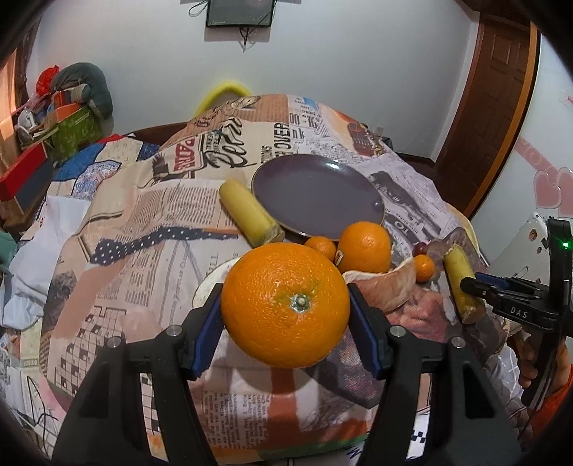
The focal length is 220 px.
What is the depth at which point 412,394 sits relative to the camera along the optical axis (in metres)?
0.042

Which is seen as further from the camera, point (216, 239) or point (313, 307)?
point (216, 239)

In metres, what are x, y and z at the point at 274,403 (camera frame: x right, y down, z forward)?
(-0.010, 0.128, 0.127)

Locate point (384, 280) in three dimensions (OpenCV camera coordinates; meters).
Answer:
(0.086, 0.043, 0.180)

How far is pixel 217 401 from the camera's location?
0.399 ft

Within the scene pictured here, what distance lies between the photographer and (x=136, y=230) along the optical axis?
0.809 ft

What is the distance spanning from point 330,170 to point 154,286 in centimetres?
31.2

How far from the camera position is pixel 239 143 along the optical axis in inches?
18.68

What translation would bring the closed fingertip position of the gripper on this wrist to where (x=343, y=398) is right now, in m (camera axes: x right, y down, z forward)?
(0.044, 0.096, 0.001)

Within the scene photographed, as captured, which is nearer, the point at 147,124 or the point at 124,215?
the point at 124,215

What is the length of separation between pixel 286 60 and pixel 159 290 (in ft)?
5.063

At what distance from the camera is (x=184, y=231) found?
0.229m

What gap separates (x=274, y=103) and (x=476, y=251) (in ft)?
2.213

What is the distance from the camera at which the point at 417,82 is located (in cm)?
134.9

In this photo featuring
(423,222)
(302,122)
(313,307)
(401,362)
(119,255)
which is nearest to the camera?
(401,362)

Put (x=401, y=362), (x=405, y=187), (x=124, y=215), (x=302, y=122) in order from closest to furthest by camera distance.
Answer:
(x=401, y=362), (x=124, y=215), (x=405, y=187), (x=302, y=122)

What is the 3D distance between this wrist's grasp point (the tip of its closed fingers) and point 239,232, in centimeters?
13.6

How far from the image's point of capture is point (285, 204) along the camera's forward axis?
0.965 ft

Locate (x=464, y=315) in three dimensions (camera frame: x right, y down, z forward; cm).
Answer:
(20.9, 10.0, 18.3)

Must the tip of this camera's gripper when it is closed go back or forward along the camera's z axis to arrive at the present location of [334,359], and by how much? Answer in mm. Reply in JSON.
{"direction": "forward", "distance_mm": 25}

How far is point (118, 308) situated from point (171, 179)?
20.7 centimetres

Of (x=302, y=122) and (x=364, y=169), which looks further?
(x=302, y=122)

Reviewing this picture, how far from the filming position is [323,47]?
110.4 cm

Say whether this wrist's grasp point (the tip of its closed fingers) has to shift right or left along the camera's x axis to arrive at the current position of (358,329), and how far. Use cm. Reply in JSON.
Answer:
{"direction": "right", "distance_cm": 3.1}

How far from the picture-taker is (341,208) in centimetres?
30.9

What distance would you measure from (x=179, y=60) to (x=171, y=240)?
1444mm

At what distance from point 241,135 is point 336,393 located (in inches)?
21.14
